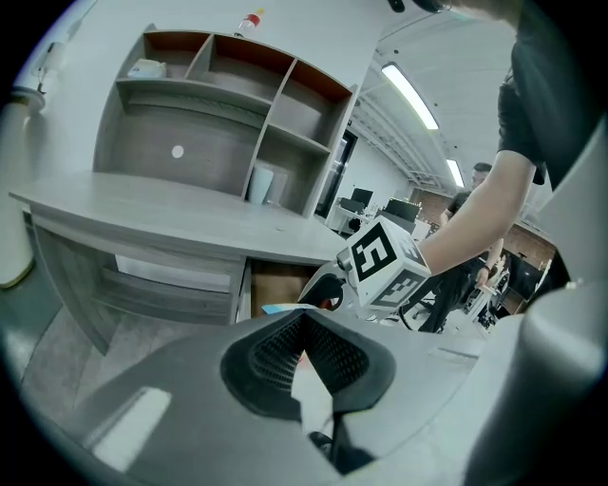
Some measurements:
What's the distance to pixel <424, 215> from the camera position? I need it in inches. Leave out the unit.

161.2

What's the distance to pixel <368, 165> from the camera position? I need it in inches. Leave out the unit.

140.7

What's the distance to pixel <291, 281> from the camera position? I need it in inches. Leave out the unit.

14.2

